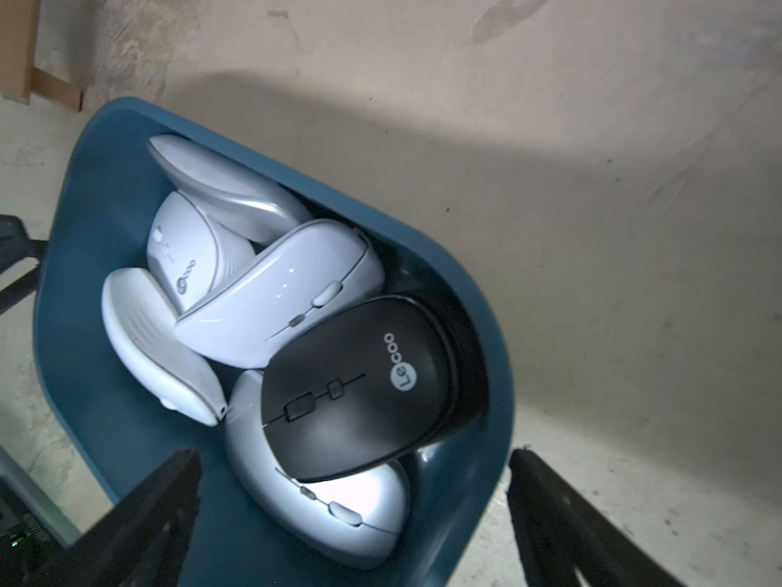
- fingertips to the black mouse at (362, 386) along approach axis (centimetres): 3
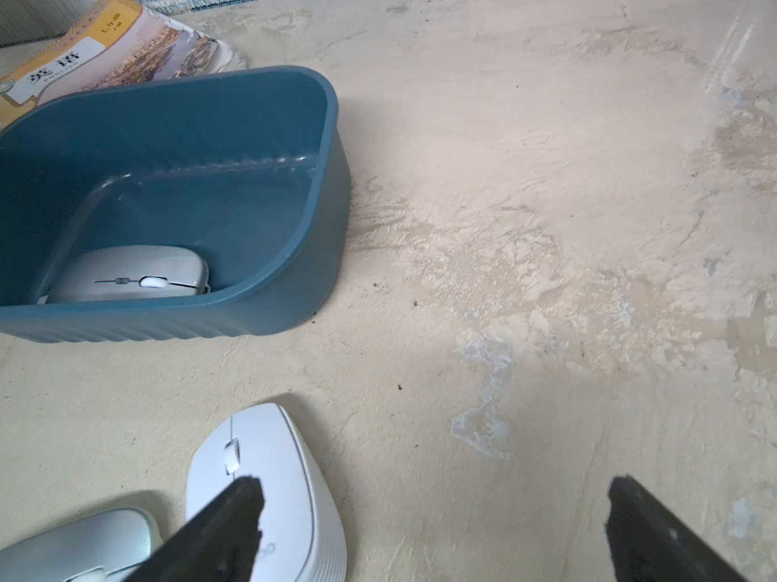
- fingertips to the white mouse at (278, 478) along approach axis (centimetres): 5
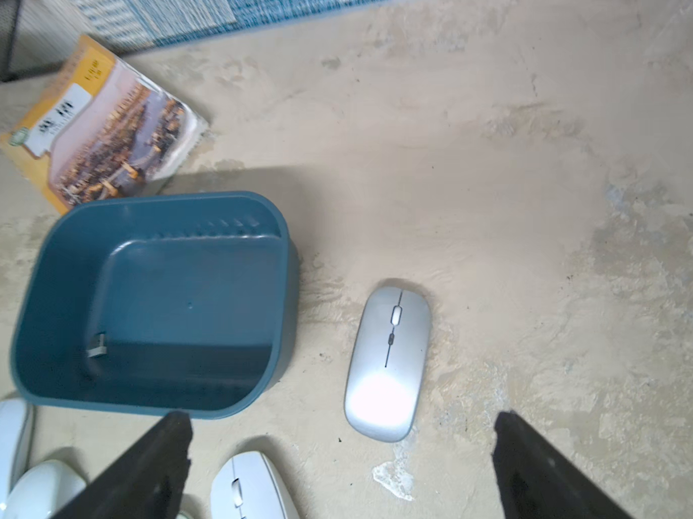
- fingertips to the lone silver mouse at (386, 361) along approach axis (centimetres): 14
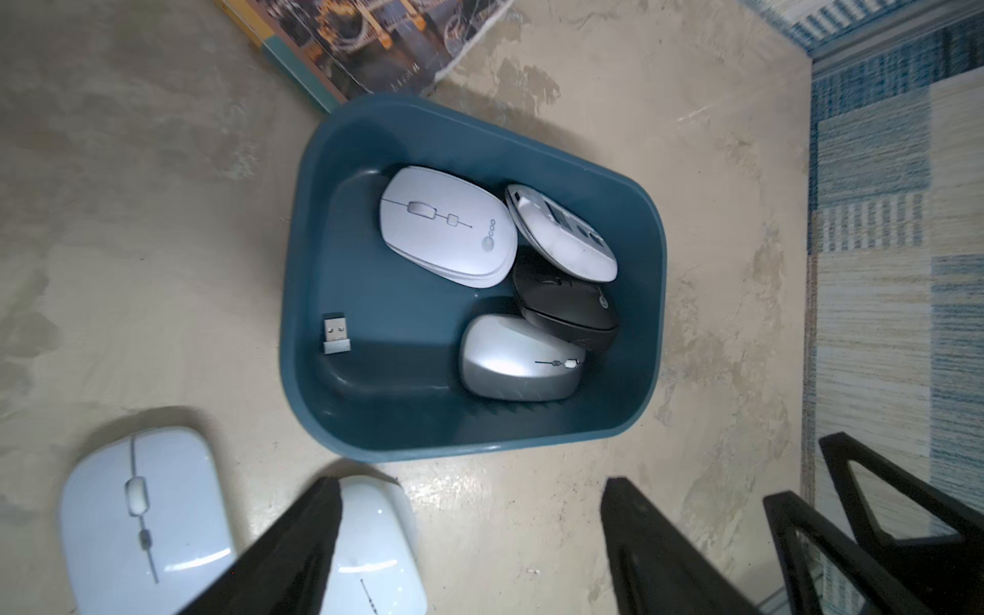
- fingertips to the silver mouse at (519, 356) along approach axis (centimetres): 13
